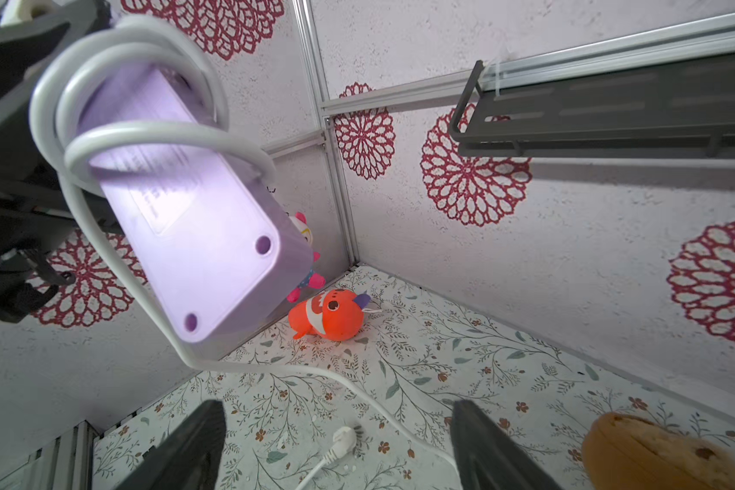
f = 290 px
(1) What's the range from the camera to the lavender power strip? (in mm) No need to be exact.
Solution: 99 millimetres
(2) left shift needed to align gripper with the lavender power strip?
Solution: Yes
